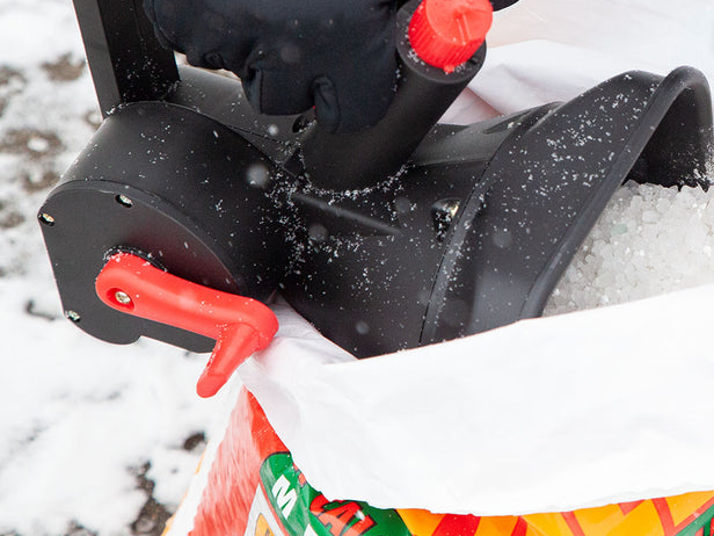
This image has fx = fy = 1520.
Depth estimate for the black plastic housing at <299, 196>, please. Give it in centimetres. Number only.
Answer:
63.3
